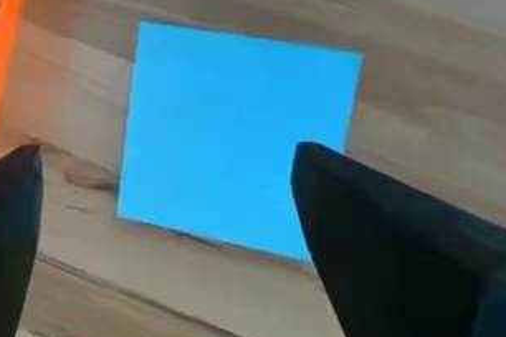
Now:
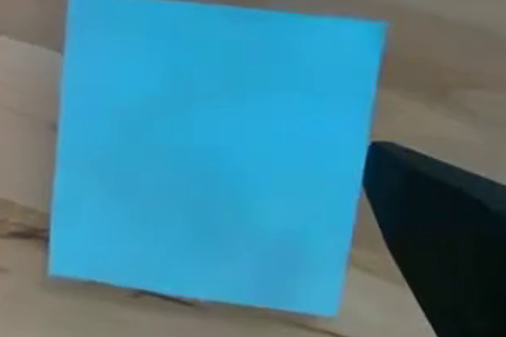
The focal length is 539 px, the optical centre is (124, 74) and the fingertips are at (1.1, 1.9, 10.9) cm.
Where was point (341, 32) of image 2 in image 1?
[321, 62]
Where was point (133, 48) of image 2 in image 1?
[178, 64]
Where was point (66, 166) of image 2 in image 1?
[134, 143]
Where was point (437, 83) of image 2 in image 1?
[403, 100]
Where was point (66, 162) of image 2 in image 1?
[134, 141]
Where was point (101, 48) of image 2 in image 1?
[158, 63]
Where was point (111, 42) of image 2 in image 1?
[164, 59]
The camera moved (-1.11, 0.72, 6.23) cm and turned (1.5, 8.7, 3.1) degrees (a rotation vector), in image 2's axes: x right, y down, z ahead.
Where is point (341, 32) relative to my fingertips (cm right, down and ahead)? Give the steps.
In image 1: (321, 62)
Lens distortion: small
Corrected for the turn = (321, 62) rotated by (-1.5, -8.7, -3.1) degrees = (232, 68)
Parallax in x = 232 - 341 = -109 px
Pixels from centre = 232 - 124 = 108 px
Depth = (focal length × move right - pixels from centre × move ahead) / parallax = (539 × (-1.11) - 108 × 6.23) / (-109) = (-598.29 - 672.84) / (-109) = -1271.13 / (-109) = 11.7 cm
Right of the camera = (x - centre x) × depth / focal length = (341 - 124) × 11.7 / 539 = 4.7 cm
Down from the camera = (y - centre y) × depth / focal length = (32 - 74) × 11.7 / 539 = -0.9 cm
From the fingertips = (right, down, depth) - fingertips = (4.7, -0.9, 11.7) - (1.1, 1.9, 10.9) = (3.6, -2.8, 0.8) cm
Would closing now pinch that exact spot? no
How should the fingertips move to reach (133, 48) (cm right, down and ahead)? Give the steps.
In image 1: (178, 64)
Lens distortion: small
Corrected for the turn = (178, 64) rotated by (-1.5, -8.7, -3.1) degrees = (96, 77)
Parallax in x = 96 - 133 = -37 px
Pixels from centre = 96 - 124 = -28 px
Depth = (focal length × move right - pixels from centre × move ahead) / parallax = (539 × (-1.11) - (-28) × 6.23) / (-37) = (-598.29 - (-174.44)) / (-37) = -423.85 / (-37) = 11.5 cm
Right of the camera = (x - centre x) × depth / focal length = (133 - 124) × 11.5 / 539 = 0.2 cm
Down from the camera = (y - centre y) × depth / focal length = (48 - 74) × 11.5 / 539 = -0.6 cm
From the fingertips = (right, down, depth) - fingertips = (0.2, -0.6, 11.5) - (1.1, 1.9, 10.9) = (-0.9, -2.5, 0.6) cm
Would closing now pinch that exact spot? no
